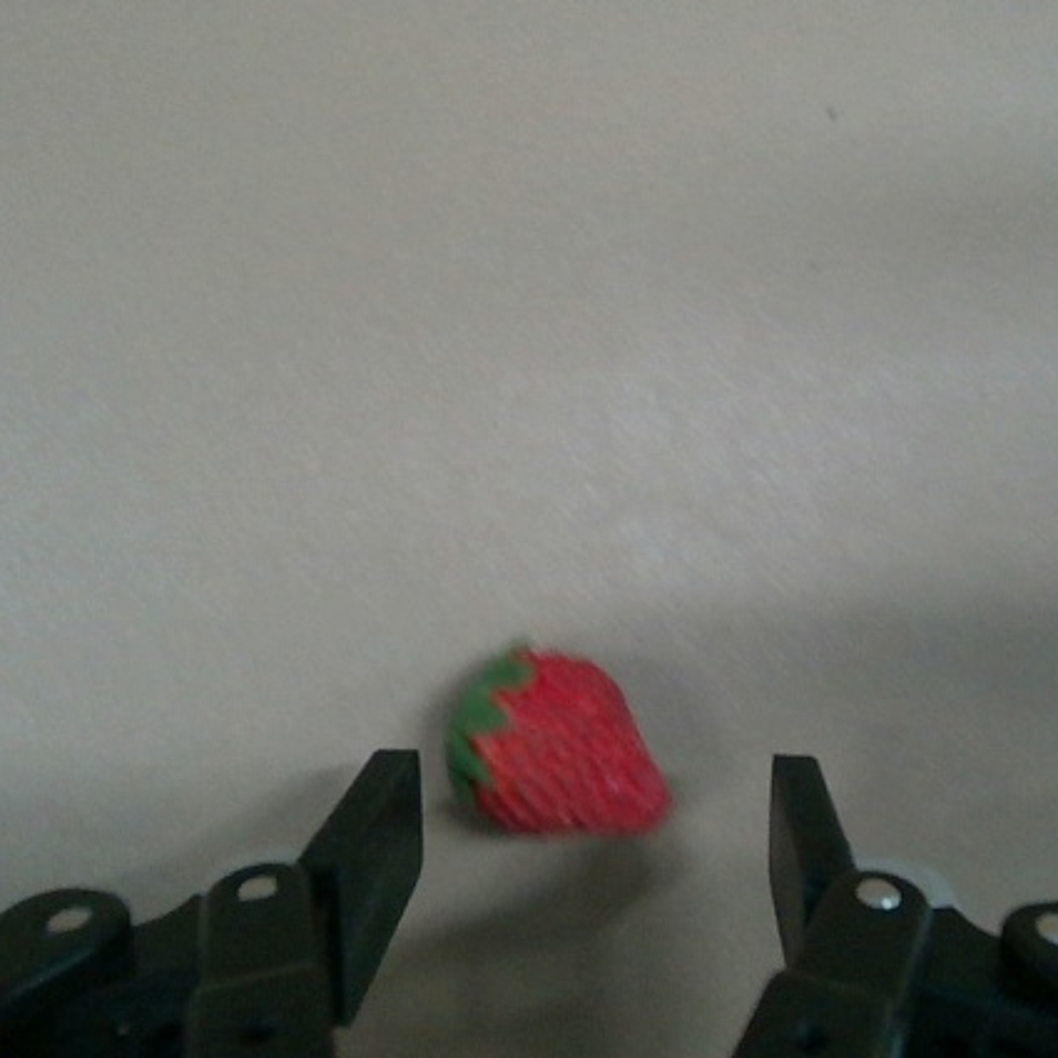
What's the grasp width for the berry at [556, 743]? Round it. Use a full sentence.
The estimated width of the berry at [556, 743] is 3 centimetres.

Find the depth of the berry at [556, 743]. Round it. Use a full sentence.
The berry at [556, 743] is at a depth of 16 centimetres.

